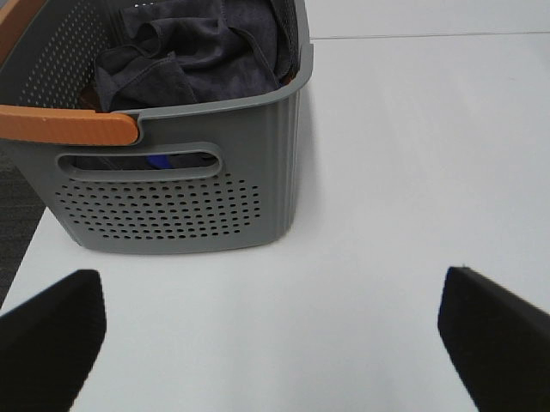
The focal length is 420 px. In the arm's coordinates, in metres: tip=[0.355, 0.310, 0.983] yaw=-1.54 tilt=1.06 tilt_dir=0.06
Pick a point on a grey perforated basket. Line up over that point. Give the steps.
Grey perforated basket: pixel (181, 207)
Spot straight below the gripper: below the image
Gap right in the image ≈ -0.083 m
Gap up in the image ≈ 0.164 m
Image right, in the arm's axes = (cos(yaw), sin(yaw)) = (cos(-1.54), sin(-1.54)) = (0.031, -1.000)
Image up, in the arm's axes = (-sin(yaw), cos(yaw)) = (1.000, 0.031)
Move = gap right × image right + gap up × image up = -0.083 × (0.031, -1.000) + 0.164 × (1.000, 0.031) = (0.161, 0.088) m
Goal = tip + move = (0.355, 0.310) + (0.161, 0.088) = (0.516, 0.398) m
Length of the move = √(0.161² + 0.088²) = 0.183 m
Already lined up (within 0.02 m)? 0.183 ≥ 0.02, so no
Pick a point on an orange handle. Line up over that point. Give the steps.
Orange handle: pixel (70, 128)
Spot straight below the gripper: below the image
Gap right in the image ≈ -0.135 m
Gap up in the image ≈ 0.154 m
Image right, in the arm's axes = (cos(yaw), sin(yaw)) = (cos(-1.54), sin(-1.54)) = (0.031, -1.000)
Image up, in the arm's axes = (-sin(yaw), cos(yaw)) = (1.000, 0.031)
Move = gap right × image right + gap up × image up = -0.135 × (0.031, -1.000) + 0.154 × (1.000, 0.031) = (0.150, 0.140) m
Goal = tip + move = (0.355, 0.310) + (0.150, 0.140) = (0.505, 0.450) m
Length of the move = √(0.150² + 0.140²) = 0.205 m
Already lined up (within 0.02 m)? 0.205 ≥ 0.02, so no
